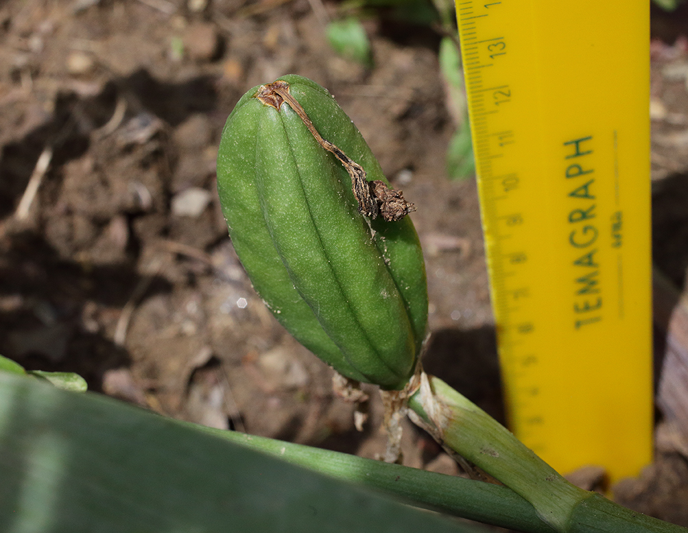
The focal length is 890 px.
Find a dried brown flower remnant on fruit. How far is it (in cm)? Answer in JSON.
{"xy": [361, 187], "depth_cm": 18.8}
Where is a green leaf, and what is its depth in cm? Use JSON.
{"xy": [62, 379], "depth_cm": 20.0}
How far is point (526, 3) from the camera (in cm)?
20.3
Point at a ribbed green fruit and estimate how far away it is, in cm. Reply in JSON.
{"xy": [322, 237], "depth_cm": 18.9}
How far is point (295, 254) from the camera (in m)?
0.189
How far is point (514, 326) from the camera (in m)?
0.250
